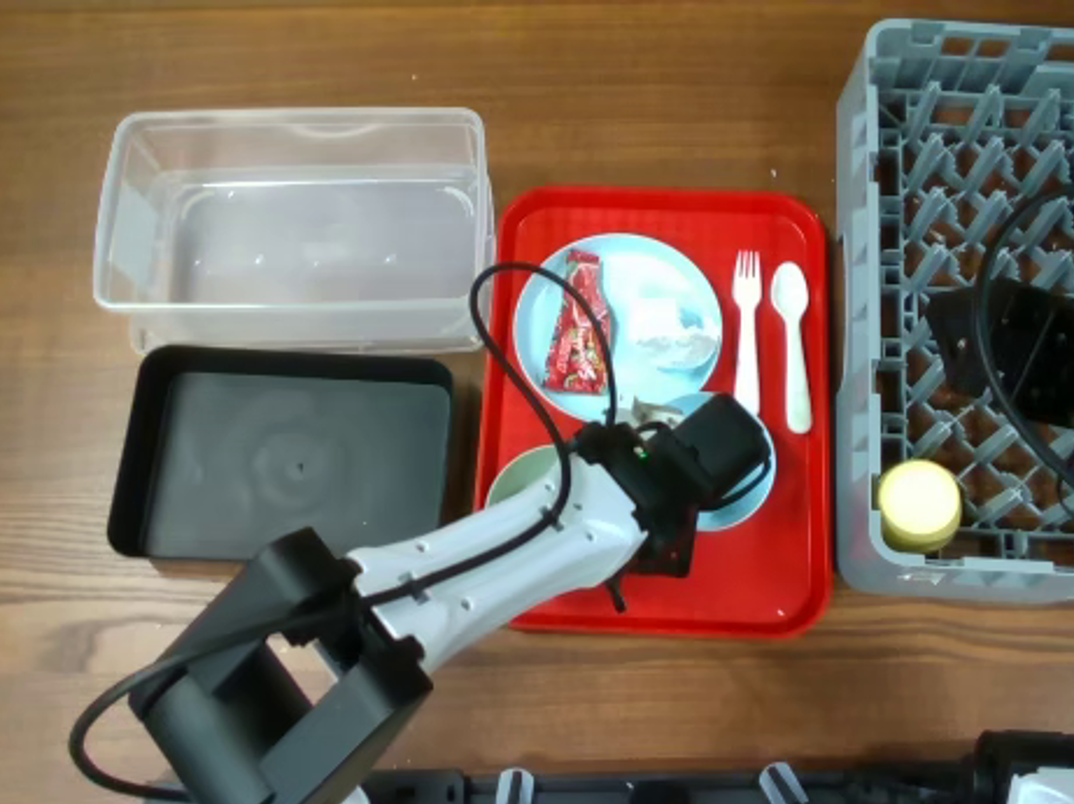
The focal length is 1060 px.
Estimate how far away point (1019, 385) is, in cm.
56.1
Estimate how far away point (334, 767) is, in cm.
42.6
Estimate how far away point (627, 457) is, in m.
0.604
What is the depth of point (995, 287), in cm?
57.0
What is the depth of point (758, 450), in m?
0.690
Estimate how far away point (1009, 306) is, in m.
0.564
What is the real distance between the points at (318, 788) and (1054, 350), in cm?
41.7
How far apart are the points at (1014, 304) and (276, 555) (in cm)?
39.1
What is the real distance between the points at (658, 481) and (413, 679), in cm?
21.3
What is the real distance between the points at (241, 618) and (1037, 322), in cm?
41.5
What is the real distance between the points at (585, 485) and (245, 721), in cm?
20.6
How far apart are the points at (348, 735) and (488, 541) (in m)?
0.117
